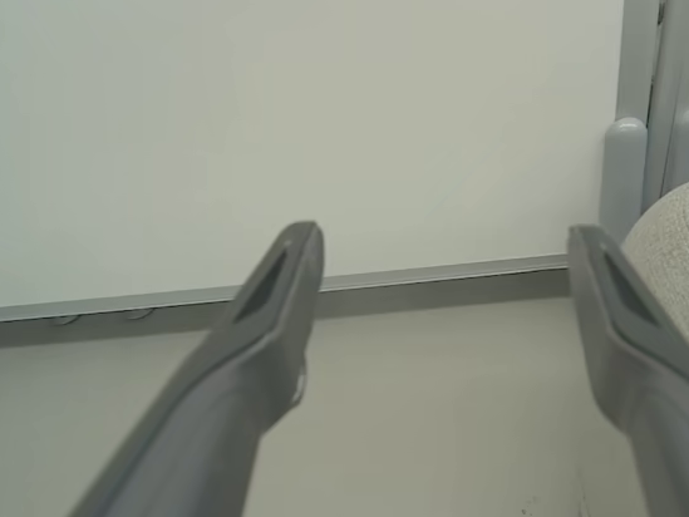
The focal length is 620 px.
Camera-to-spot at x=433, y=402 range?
24.4in.
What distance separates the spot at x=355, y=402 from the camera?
25.2in.
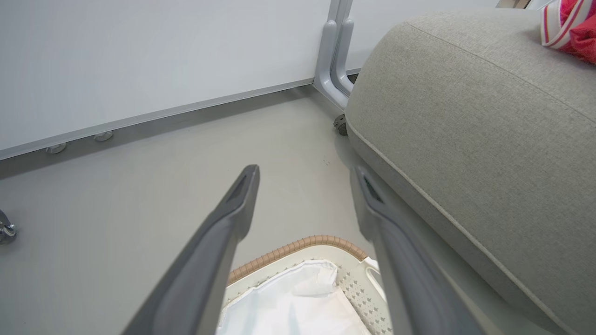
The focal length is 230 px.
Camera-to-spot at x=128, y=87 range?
16.6in.
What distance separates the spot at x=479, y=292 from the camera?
16.1in.
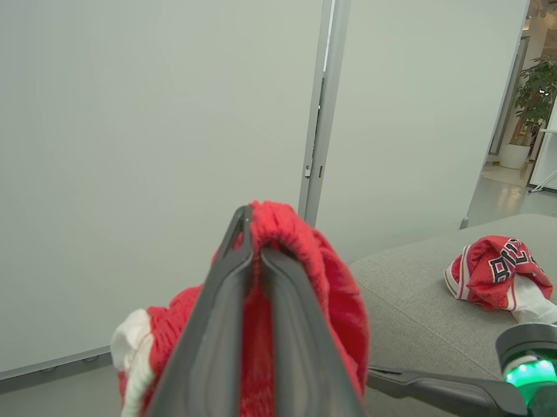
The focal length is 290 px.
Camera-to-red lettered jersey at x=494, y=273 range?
18.3in.
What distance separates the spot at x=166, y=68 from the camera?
20.2in.
